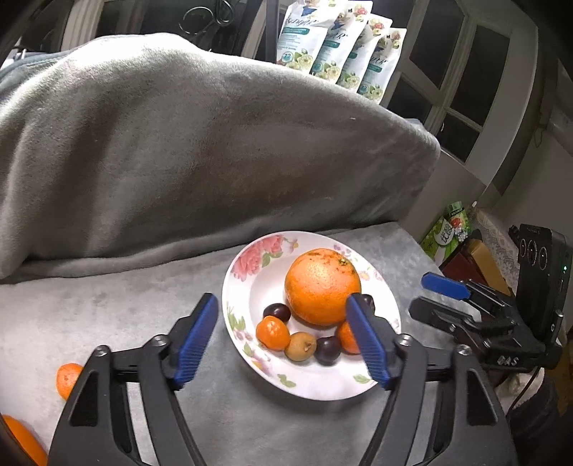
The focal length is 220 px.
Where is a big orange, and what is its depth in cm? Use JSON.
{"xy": [321, 279], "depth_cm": 17.4}
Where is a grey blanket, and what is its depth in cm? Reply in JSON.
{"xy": [146, 151], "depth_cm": 13.2}
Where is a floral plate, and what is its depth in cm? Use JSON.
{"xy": [253, 284], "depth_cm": 20.0}
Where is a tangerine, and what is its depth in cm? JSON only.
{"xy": [273, 334], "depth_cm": 15.5}
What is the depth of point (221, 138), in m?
0.152
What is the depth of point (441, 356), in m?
0.061
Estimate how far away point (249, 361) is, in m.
0.133
